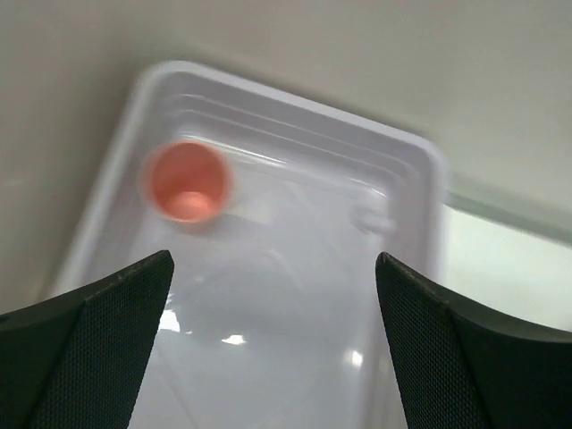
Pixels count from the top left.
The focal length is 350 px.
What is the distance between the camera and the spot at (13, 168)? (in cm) 30.1 centimeters
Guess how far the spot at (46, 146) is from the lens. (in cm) 33.9 centimeters
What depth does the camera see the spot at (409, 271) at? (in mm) 116 millimeters
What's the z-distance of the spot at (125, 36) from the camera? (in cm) 40.8 centimeters
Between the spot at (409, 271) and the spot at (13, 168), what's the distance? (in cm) 33.8 centimeters
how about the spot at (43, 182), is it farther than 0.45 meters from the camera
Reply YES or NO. NO
